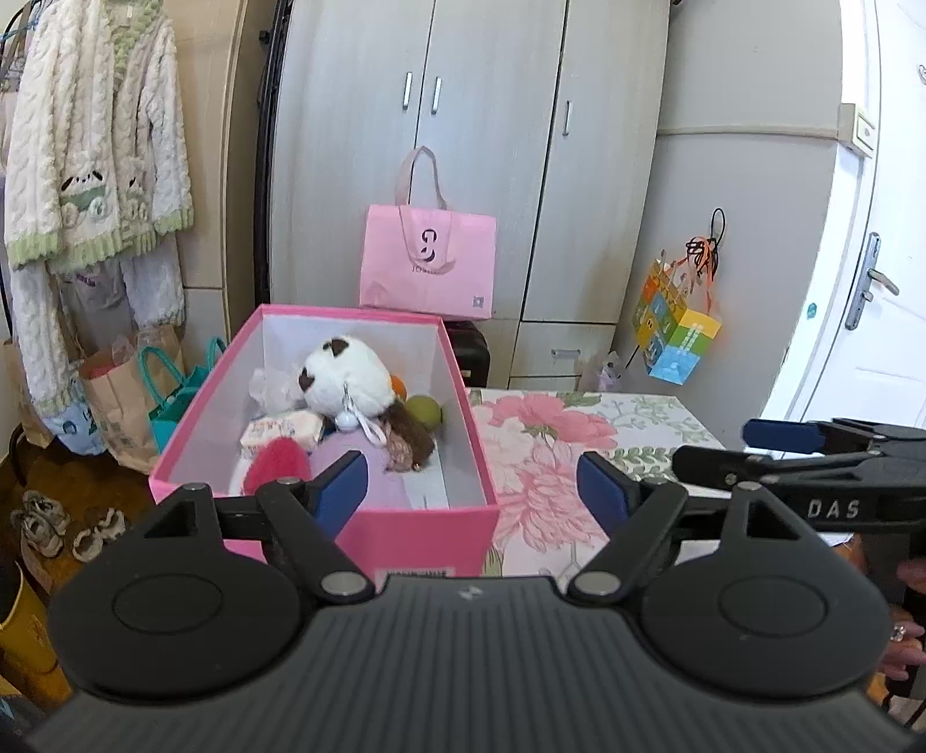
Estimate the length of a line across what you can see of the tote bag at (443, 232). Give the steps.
Real size ≈ 30.9 cm
Opposite edges: (366, 223), (495, 239)
Apparent size = sqrt((495 - 366)^2 + (239 - 223)^2) = 130 px
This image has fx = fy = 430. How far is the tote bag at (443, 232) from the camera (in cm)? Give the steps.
Depth = focal length * real size / apparent size = 430 * 30.9 / 130 = 102.2 cm
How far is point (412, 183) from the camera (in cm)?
100.5
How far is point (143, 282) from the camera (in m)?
0.925
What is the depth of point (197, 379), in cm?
100.1
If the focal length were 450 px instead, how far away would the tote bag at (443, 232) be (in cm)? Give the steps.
Depth = focal length * real size / apparent size = 450 * 30.9 / 130 = 107.0 cm
